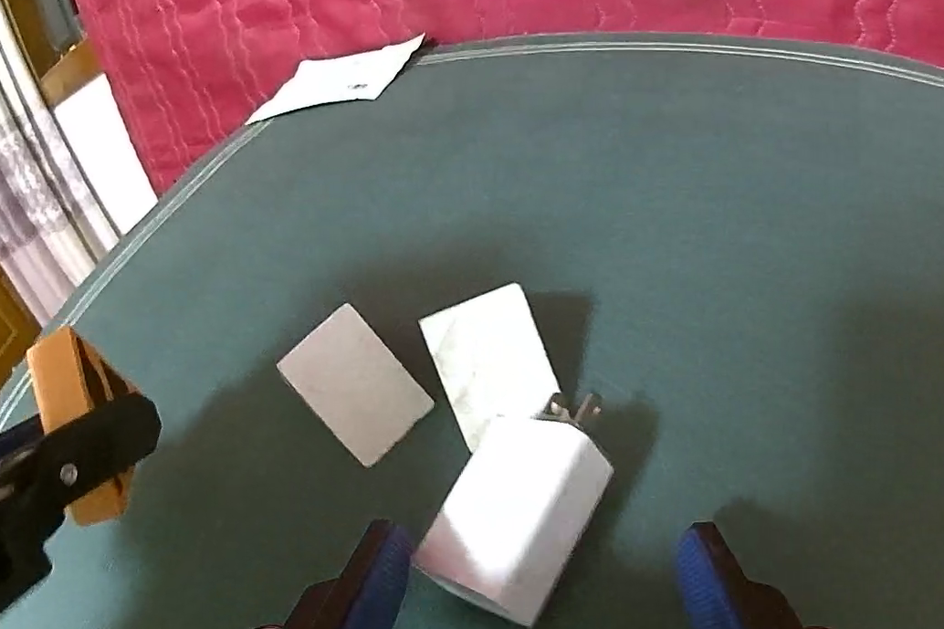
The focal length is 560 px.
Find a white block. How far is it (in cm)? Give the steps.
Position in the image: (342, 369)
Opposite edges: (310, 334), (402, 437)
Span in pixels = sqrt((402 - 310)^2 + (437 - 334)^2) = 138 px
Physical span ≈ 4.1 cm
Depth = focal length * physical span / span in pixels = 560 * 4.1 / 138 = 16.6 cm
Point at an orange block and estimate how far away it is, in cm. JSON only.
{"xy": [73, 377], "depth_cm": 11.7}
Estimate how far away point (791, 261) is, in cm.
18.2
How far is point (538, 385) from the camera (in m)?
0.15
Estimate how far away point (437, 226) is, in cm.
23.3
